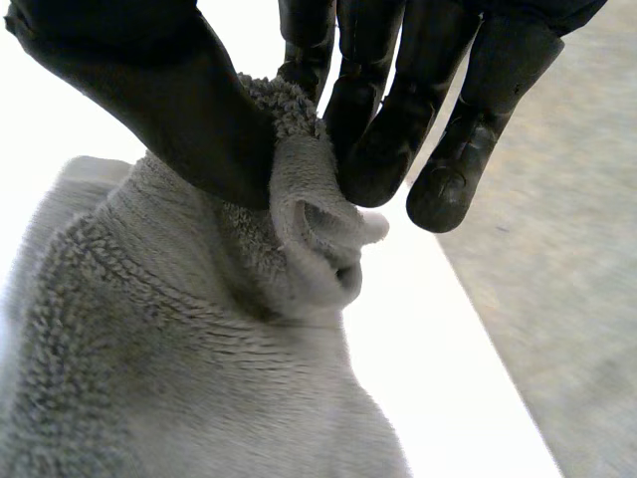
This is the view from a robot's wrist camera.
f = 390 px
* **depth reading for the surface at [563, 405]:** 49.5 cm
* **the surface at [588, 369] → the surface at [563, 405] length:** 5.6 cm
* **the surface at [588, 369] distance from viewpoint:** 48.8 cm
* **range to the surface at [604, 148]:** 54.4 cm
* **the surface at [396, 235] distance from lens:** 55.5 cm
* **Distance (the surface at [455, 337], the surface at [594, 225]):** 25.0 cm
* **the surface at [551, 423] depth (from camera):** 49.8 cm
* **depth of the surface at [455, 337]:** 49.0 cm
